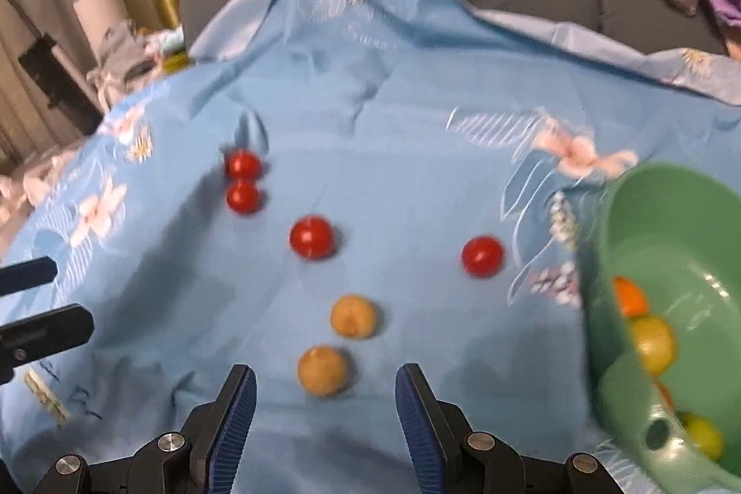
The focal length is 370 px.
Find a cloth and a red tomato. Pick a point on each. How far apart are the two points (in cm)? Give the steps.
Cloth: pixel (391, 108), depth ≈ 30.5 cm
Red tomato: pixel (312, 234), depth ≈ 23.7 cm
Offset across the image ≈ 14.4 cm
Depth offset = 30.5 − 23.7 = 6.8 cm
Straight-line distance = √(offset across the image² + depth offset²) = √(14.4² + 6.8²) = 15.9 cm
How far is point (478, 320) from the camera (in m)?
0.203
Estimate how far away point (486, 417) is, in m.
0.153
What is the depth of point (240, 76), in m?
0.465
